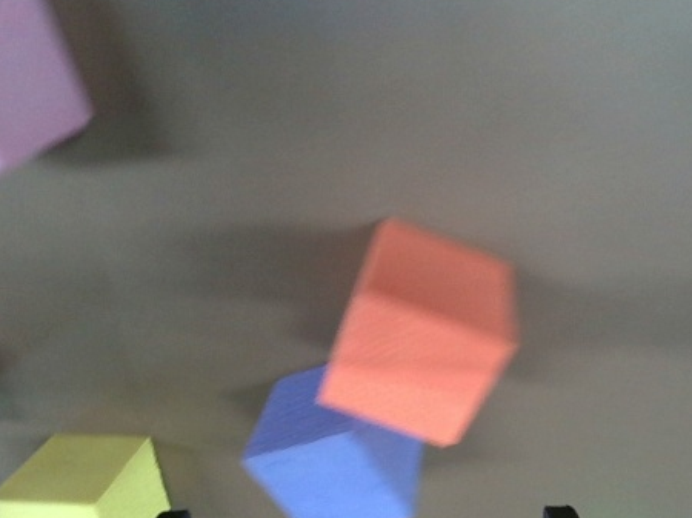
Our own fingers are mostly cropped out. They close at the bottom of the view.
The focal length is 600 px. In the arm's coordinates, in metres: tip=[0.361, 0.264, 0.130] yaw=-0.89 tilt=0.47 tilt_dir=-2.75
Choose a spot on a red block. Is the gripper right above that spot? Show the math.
Red block: pixel (425, 343)
Where the gripper would land: (406, 352)
Gap right in the image ≈ 0.007 m
Gap up in the image ≈ 0.004 m
Image right, in the arm's axes = (cos(yaw), sin(yaw)) = (cos(-0.89), sin(-0.89)) = (0.629, -0.777)
Image up, in the arm's axes = (-sin(yaw), cos(yaw)) = (0.777, 0.629)
Move = gap right * image right + gap up * image up = 0.007 * (0.629, -0.777) + 0.004 * (0.777, 0.629) = (0.008, -0.003) m
Goal = tip + move = (0.361, 0.264) + (0.008, -0.003) = (0.369, 0.261) m
Distance to move = sqrt(0.008^2 + (-0.003)^2) = 0.009 m
Lined up (within 0.02 m)? 0.009 < 0.02, so yes
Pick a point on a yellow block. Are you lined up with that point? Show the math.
Yellow block: pixel (86, 495)
Where the gripper would land: (406, 352)
Gap right in the image ≈ -0.174 m
Gap up in the image ≈ -0.118 m
Image right, in the arm's axes = (cos(yaw), sin(yaw)) = (cos(-0.89), sin(-0.89)) = (0.629, -0.777)
Image up, in the arm's axes = (-sin(yaw), cos(yaw)) = (0.777, 0.629)
Move = gap right * image right + gap up * image up = -0.174 * (0.629, -0.777) + (-0.118) * (0.777, 0.629) = (-0.201, 0.061) m
Goal = tip + move = (0.361, 0.264) + (-0.201, 0.061) = (0.160, 0.325) m
Distance to move = sqrt((-0.201)^2 + 0.061^2) = 0.210 m
Lined up (within 0.02 m)? 0.210 >= 0.02, so no
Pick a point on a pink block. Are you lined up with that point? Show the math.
Pink block: pixel (0, 96)
Where the gripper would land: (406, 352)
Gap right in the image ≈ -0.145 m
Gap up in the image ≈ 0.088 m
Image right, in the arm's axes = (cos(yaw), sin(yaw)) = (cos(-0.89), sin(-0.89)) = (0.629, -0.777)
Image up, in the arm's axes = (-sin(yaw), cos(yaw)) = (0.777, 0.629)
Move = gap right * image right + gap up * image up = -0.145 * (0.629, -0.777) + 0.088 * (0.777, 0.629) = (-0.023, 0.168) m
Goal = tip + move = (0.361, 0.264) + (-0.023, 0.168) = (0.338, 0.432) m
Distance to move = sqrt((-0.023)^2 + 0.168^2) = 0.170 m
Lined up (within 0.02 m)? 0.170 >= 0.02, so no
